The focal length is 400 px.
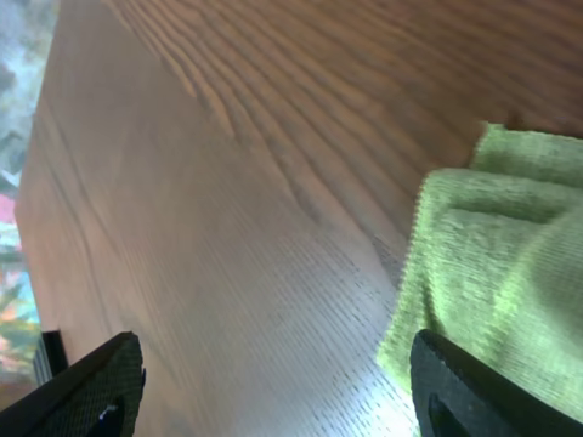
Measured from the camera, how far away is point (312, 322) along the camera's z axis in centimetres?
21.4

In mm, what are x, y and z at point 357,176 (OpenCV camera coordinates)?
(33, -21, 198)

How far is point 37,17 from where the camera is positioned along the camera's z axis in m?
0.778

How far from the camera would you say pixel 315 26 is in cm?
22.2

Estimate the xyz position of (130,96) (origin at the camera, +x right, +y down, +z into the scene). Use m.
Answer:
(-0.162, -0.123, 0.386)

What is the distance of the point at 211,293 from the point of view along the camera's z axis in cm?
27.7

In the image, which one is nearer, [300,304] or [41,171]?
[300,304]

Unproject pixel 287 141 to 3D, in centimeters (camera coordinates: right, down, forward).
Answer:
(-0.3, -4.5, 23.3)

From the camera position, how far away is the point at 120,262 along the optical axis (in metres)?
0.384

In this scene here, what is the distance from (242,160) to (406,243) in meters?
0.127

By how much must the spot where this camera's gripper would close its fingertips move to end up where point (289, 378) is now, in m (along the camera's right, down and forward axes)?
(0.004, 0.056, 0.128)

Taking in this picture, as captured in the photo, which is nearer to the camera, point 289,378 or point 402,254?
point 402,254

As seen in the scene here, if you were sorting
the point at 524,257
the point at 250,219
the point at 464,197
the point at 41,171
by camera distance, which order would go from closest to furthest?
the point at 524,257 < the point at 464,197 < the point at 250,219 < the point at 41,171

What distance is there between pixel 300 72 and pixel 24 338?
154.7 centimetres

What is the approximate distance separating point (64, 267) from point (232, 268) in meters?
0.356

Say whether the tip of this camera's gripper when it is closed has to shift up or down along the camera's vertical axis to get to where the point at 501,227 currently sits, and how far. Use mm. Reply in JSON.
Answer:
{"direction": "up", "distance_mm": 32}

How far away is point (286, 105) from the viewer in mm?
235

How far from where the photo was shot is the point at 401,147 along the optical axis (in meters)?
0.183

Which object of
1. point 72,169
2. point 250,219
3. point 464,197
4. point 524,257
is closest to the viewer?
point 524,257

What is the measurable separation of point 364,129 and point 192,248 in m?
0.164

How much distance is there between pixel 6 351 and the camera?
1333 mm

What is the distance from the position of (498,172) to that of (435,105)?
4.1 cm

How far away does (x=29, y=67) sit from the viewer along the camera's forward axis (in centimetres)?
82.8

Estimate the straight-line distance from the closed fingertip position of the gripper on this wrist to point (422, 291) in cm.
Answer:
8.5

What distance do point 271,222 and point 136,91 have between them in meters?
0.235

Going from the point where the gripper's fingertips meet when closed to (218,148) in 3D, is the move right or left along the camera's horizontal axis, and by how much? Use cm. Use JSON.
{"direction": "left", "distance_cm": 4.8}

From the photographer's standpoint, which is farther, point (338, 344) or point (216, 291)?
point (216, 291)
